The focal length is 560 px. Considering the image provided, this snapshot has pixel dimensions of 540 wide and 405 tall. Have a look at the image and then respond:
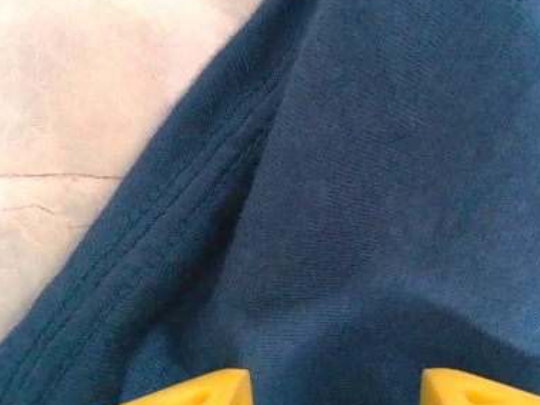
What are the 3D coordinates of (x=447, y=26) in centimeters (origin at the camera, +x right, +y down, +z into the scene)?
(3.0, -3.0, 9.1)

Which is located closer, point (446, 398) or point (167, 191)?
point (446, 398)

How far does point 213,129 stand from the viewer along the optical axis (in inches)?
3.97

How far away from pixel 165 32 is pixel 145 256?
0.039m

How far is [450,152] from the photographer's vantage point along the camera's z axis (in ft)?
0.329

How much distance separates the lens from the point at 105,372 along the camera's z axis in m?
0.102

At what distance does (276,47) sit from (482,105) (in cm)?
3.8

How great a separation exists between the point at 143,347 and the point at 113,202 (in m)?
0.027

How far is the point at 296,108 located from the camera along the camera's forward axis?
0.095 m

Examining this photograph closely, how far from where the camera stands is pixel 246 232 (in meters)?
0.101

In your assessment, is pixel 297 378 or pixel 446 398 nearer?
pixel 446 398

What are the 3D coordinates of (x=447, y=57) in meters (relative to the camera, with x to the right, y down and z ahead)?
(0.031, -0.025, 0.093)

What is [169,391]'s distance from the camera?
0.084 metres

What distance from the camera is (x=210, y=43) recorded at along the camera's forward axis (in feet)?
0.331

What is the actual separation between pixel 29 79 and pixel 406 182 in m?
0.066

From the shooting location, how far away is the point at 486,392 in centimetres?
7.8

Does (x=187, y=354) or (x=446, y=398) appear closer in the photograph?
(x=446, y=398)

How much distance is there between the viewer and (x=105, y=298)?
0.324 ft

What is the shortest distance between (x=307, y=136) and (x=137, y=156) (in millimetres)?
30

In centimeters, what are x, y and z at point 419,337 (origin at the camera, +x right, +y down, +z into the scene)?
(3.1, 2.7, 11.3)
